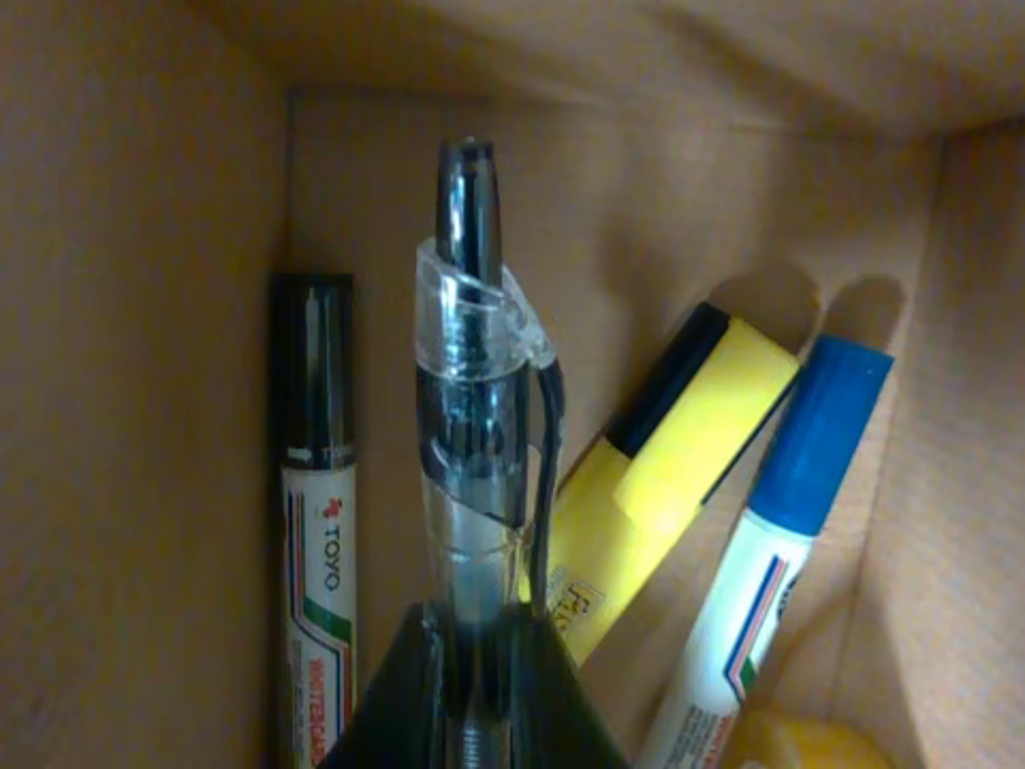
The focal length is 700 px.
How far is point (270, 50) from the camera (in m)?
0.115
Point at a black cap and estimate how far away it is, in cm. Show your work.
Pixel: (310, 297)
Endpoints: (312, 274), (312, 468)
Apparent span = 468 - 274 = 194 px
Real span ≈ 3.9 cm
Depth = focal length * real span / apparent span = 700 * 3.9 / 194 = 14.1 cm
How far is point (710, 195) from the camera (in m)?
0.139
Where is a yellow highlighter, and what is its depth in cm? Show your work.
Pixel: (656, 462)
Endpoints: (597, 443), (694, 516)
Apparent span = sqrt((694 - 597)^2 + (516 - 443)^2) = 121 px
Real span ≈ 2.4 cm
Depth = focal length * real span / apparent span = 700 * 2.4 / 121 = 13.9 cm
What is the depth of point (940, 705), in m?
0.125
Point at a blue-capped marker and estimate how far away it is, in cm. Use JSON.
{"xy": [842, 374], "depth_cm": 13.5}
